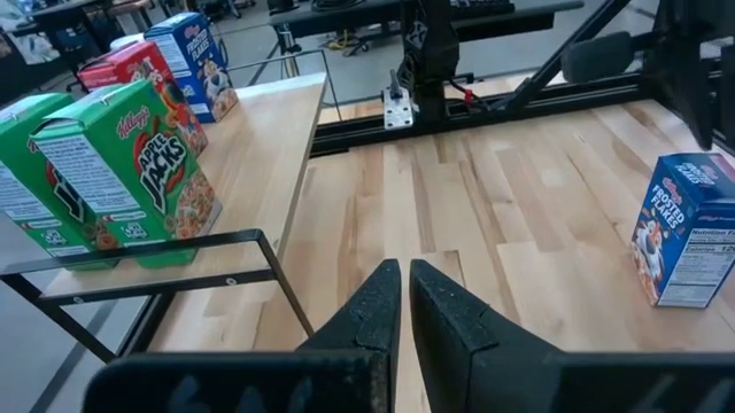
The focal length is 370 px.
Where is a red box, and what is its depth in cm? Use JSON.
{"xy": [131, 63], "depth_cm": 34.4}
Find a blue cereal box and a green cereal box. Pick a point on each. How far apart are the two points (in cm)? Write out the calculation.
Blue cereal box: at (685, 228), depth ≈ 28.4 cm
Green cereal box: at (123, 158), depth ≈ 23.4 cm
Gap across the image ≈ 40.2 cm
Depth gap = 28.4 - 23.4 = 5.0 cm
Straight-line distance = sqrt(gap across the image^2 + depth gap^2) = sqrt(40.2^2 + 5.0^2) = 40.5 cm
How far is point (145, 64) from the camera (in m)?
0.362
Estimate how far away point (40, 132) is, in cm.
21.6
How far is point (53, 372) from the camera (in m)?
1.451
